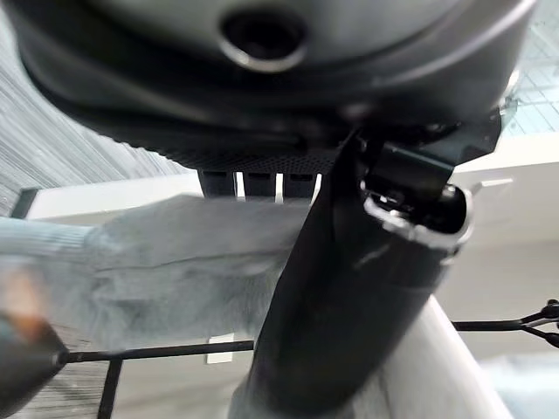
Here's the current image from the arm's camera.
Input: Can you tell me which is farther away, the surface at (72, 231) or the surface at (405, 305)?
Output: The surface at (72, 231).
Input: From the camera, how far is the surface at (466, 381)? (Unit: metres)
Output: 0.074 metres.
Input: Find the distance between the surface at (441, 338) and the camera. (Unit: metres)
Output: 0.081 metres.
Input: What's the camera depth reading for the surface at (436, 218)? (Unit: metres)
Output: 0.067 metres.
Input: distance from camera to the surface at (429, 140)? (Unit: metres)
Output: 0.065 metres.
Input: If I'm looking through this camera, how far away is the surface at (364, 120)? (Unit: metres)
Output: 0.064 metres.
